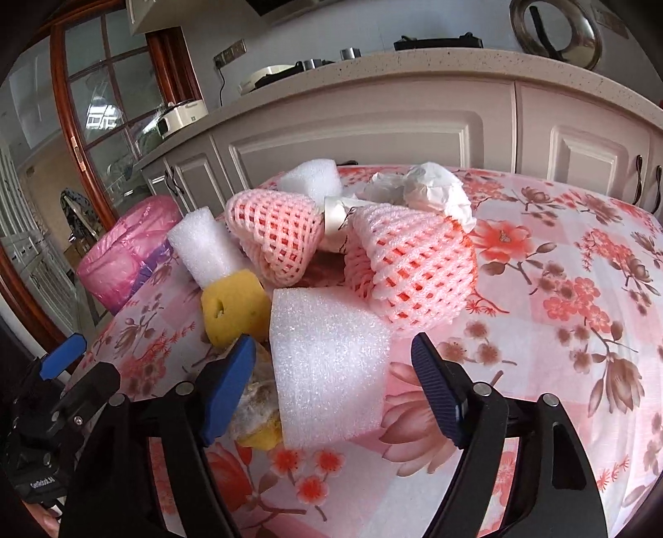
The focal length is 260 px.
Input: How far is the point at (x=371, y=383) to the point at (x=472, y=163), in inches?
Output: 16.4 in
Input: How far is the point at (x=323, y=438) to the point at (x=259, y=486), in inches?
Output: 2.1 in
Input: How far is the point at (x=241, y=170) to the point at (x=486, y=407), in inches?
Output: 29.4 in
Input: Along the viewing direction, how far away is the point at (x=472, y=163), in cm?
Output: 36.7 cm
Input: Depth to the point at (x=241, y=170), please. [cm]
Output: 65.3 cm
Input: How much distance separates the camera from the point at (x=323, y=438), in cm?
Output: 11.2 cm
